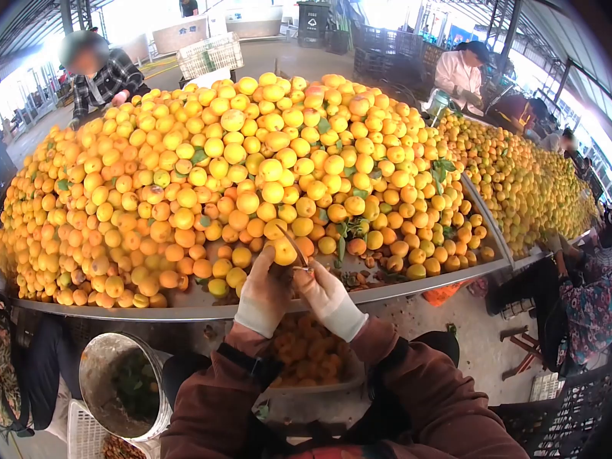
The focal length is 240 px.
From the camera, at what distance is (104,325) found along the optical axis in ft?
2.326

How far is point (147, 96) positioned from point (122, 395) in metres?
1.023

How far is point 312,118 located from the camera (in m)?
0.534

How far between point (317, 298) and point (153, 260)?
1.318ft

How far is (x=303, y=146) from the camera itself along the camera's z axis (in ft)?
1.833

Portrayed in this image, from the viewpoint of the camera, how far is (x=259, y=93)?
53.5 cm

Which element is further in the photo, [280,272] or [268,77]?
[268,77]

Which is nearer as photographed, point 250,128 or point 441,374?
point 441,374

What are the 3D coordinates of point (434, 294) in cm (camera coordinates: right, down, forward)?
(54.1, 26.2, 85.4)

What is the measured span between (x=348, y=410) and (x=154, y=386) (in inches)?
26.39

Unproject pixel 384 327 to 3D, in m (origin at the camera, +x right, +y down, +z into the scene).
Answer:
(0.116, 0.141, 0.311)

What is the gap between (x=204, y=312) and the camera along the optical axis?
1.382 feet

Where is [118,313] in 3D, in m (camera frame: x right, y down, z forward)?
(-0.415, 0.180, 0.374)

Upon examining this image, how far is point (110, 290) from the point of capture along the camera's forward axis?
0.359 meters

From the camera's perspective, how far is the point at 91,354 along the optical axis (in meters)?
0.392

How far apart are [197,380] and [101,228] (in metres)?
0.435

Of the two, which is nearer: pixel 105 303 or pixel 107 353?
pixel 105 303

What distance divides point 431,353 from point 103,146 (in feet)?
2.718

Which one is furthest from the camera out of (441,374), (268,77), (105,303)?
(268,77)

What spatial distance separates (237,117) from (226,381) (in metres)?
0.520

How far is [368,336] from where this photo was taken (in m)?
0.301

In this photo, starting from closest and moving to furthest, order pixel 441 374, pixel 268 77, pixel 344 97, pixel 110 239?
1. pixel 441 374
2. pixel 110 239
3. pixel 268 77
4. pixel 344 97

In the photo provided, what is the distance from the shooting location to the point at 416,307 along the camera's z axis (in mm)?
896
